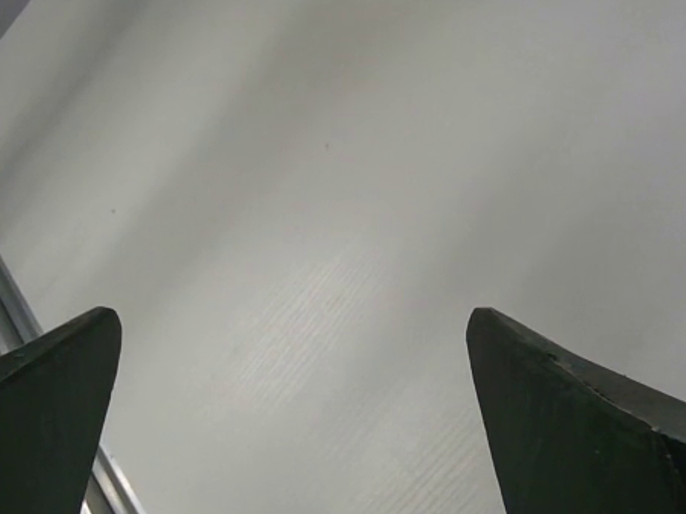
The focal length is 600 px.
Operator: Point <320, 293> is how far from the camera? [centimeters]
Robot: The camera is 43.1 centimeters from point <320, 293>.
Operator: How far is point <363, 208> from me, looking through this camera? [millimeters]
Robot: Around 437 millimeters.
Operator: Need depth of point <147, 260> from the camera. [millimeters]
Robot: 513 millimeters from the camera.
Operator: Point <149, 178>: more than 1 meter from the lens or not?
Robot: no
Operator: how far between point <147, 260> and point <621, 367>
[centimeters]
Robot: ~37.3 centimeters
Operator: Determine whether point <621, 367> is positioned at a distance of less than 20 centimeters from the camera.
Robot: no
